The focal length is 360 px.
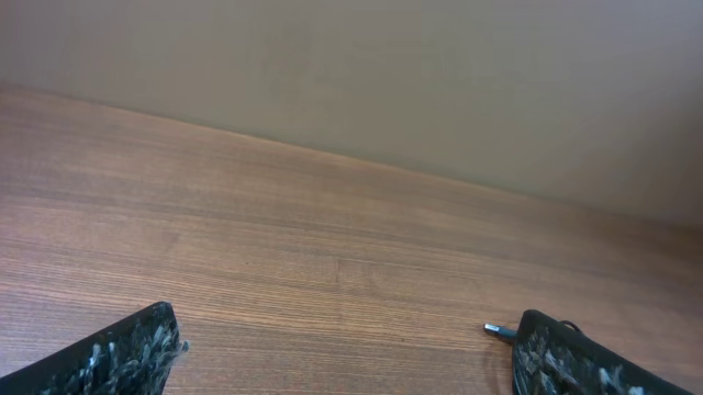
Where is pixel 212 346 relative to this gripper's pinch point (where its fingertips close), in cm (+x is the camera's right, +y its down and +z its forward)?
(-10.3, 7.6, 16.8)

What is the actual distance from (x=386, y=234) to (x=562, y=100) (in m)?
0.432

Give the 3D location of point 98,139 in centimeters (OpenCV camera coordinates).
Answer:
(-33.0, -7.6, 45.9)

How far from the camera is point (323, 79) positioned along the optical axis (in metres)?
0.571

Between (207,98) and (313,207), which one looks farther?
(207,98)

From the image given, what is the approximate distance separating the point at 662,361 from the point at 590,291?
10.2 cm

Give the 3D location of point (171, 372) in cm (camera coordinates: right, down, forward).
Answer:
(-12.2, 11.7, 23.8)

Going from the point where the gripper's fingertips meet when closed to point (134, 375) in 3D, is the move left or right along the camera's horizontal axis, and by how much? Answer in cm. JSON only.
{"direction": "left", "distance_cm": 4.8}

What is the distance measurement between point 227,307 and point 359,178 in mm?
322

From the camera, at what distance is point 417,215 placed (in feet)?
1.699

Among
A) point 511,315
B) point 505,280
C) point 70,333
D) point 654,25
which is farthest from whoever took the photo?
point 654,25

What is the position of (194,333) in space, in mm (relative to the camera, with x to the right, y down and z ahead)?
(-119, 102, 268)

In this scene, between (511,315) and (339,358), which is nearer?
(339,358)

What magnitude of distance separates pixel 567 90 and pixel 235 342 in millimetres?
652

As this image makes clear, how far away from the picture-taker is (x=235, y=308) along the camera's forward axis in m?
0.295

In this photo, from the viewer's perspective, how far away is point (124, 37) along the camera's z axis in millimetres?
513

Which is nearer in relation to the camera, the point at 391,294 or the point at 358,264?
the point at 391,294

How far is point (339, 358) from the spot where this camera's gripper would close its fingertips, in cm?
21.0

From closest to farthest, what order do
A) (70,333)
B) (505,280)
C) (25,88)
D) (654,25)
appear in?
(70,333) → (505,280) → (25,88) → (654,25)

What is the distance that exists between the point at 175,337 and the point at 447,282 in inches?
13.73

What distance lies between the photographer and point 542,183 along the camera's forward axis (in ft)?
2.352

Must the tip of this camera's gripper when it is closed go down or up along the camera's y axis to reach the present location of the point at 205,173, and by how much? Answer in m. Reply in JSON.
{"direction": "up", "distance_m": 0.066}

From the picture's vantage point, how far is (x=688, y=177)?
0.741 m

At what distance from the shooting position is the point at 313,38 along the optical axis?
21.14 inches

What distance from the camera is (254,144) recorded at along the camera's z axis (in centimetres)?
57.1

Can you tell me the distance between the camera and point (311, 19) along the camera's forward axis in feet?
1.715

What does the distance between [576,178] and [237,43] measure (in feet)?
2.228
